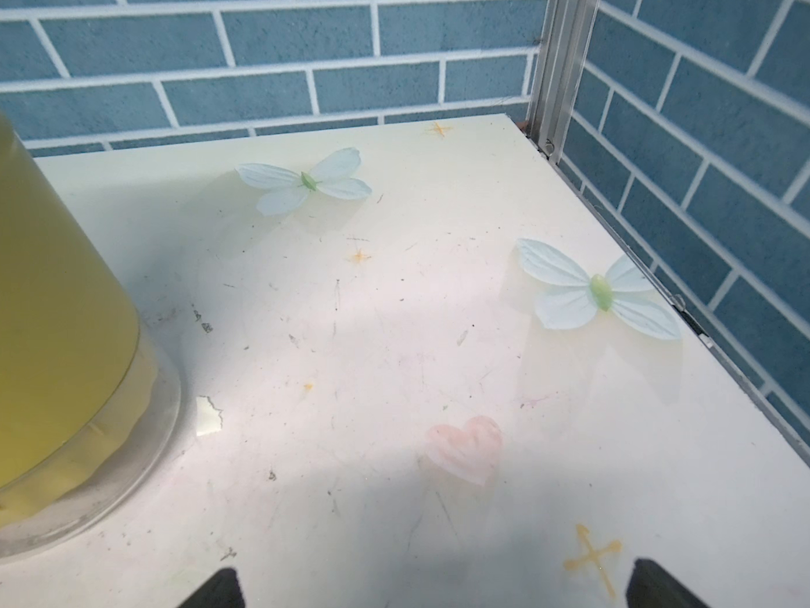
how far r the fingers from the blue brick at pixel 290,34 -> about 39.5 centimetres
